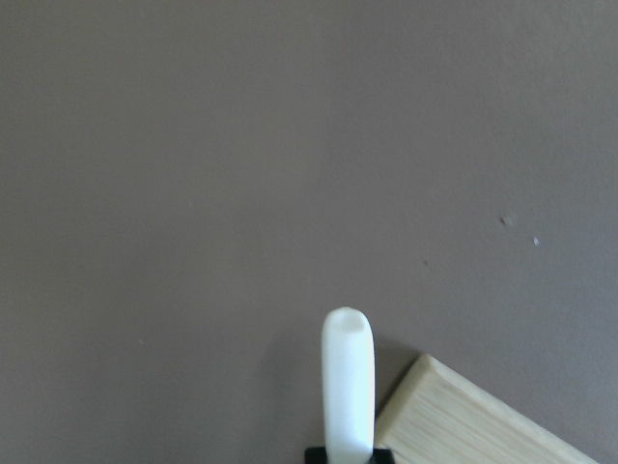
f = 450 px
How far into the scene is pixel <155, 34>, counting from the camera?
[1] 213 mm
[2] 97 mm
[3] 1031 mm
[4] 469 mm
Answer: 1
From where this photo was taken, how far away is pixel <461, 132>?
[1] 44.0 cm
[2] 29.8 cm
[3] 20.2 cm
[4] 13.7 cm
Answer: 3
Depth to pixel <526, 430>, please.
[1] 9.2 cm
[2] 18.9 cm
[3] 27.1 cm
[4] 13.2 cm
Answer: 2
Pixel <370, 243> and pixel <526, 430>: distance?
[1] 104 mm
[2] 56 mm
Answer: 1
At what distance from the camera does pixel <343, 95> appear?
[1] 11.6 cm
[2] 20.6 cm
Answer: 2
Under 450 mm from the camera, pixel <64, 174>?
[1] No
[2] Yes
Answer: 2
